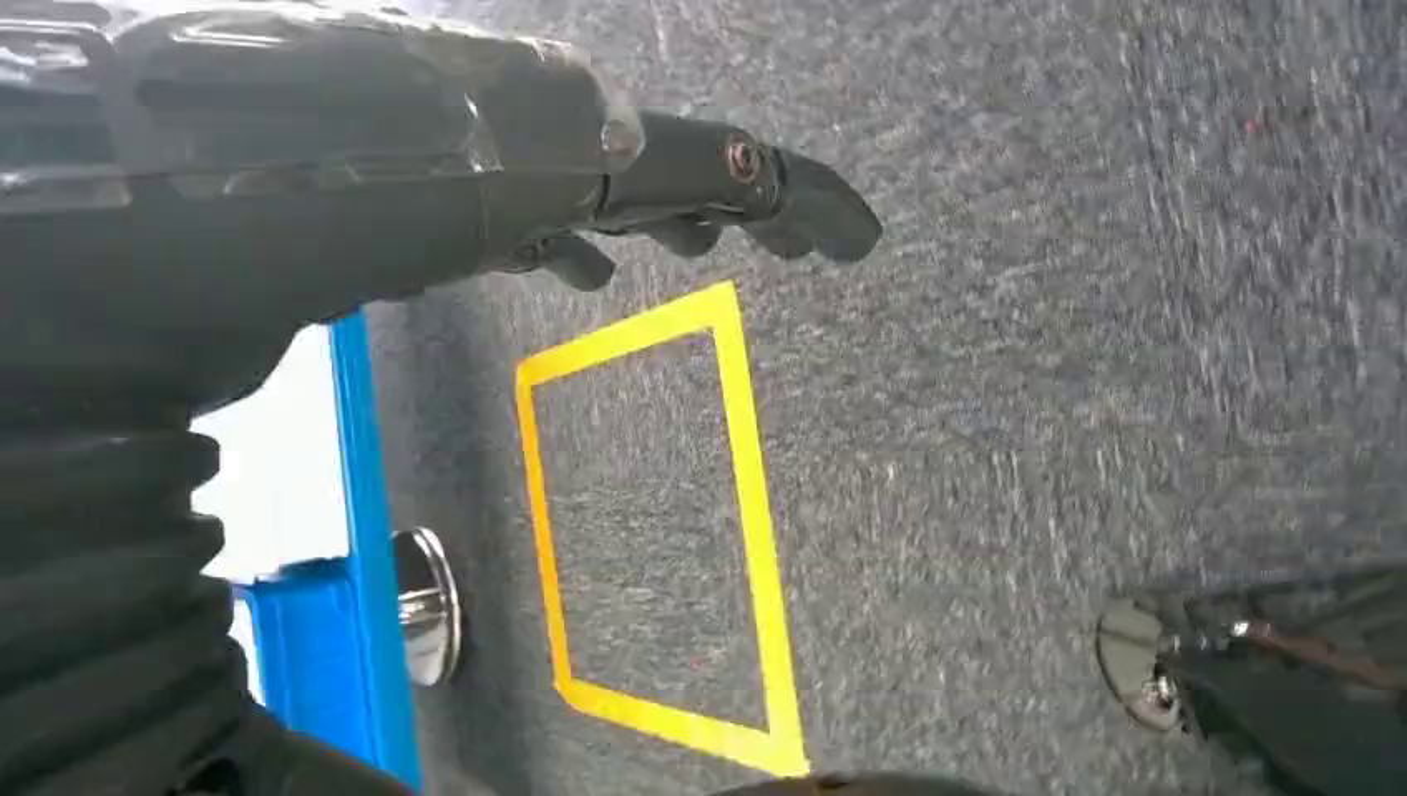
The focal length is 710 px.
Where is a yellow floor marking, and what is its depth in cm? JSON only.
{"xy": [769, 750], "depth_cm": 71.8}
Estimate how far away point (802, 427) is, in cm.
69.1
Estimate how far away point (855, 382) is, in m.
0.647
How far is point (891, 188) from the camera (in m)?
0.619
